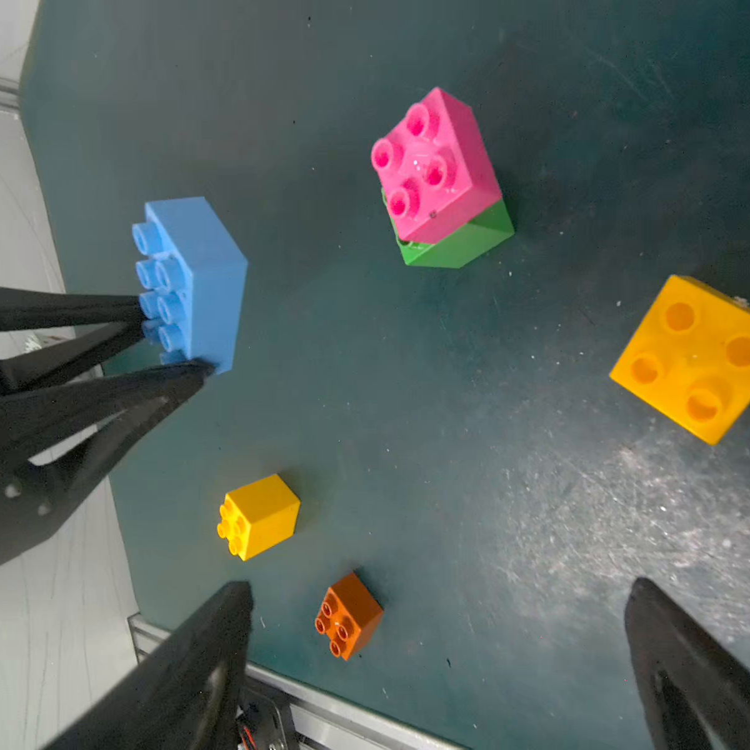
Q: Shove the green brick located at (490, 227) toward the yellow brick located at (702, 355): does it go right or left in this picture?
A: right
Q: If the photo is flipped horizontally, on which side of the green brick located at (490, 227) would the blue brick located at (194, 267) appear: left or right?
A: right
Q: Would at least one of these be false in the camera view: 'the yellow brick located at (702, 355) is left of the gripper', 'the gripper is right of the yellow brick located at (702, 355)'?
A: yes
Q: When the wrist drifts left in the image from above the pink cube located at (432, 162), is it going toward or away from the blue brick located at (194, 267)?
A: toward
